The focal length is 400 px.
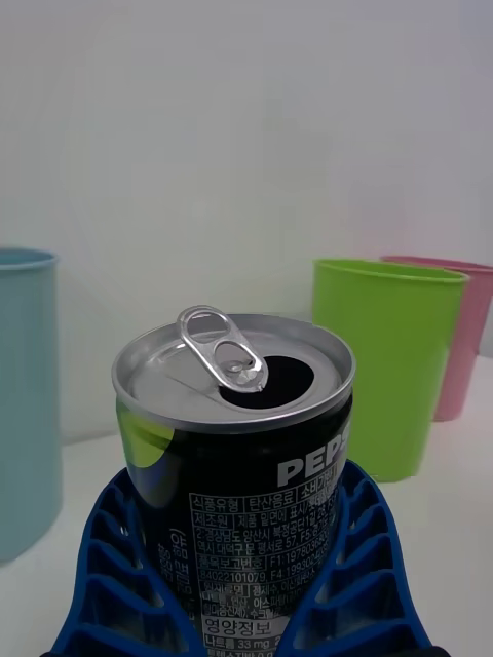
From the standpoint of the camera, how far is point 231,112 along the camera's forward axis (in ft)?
1.54

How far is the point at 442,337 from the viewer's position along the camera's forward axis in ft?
1.33

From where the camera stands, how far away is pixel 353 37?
1.727ft

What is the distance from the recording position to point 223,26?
0.44 m

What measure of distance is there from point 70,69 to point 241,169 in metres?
0.20

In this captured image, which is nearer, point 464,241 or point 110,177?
point 110,177

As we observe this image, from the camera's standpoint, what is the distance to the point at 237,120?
47.5cm

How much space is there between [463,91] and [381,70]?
7.78 inches

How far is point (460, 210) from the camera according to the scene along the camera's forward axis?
74.0cm

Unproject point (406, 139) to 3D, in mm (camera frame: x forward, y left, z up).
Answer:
(622, -250, 298)

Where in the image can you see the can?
(240, 442)

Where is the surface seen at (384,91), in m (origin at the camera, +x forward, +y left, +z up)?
(0.576, -0.201, 0.344)

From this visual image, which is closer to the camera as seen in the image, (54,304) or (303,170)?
(54,304)

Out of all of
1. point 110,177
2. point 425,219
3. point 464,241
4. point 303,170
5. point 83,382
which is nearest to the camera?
point 110,177

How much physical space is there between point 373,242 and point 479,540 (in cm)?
43.4

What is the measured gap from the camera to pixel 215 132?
1.527 feet

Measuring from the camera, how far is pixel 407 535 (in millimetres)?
364

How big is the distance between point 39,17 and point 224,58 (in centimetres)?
18.6
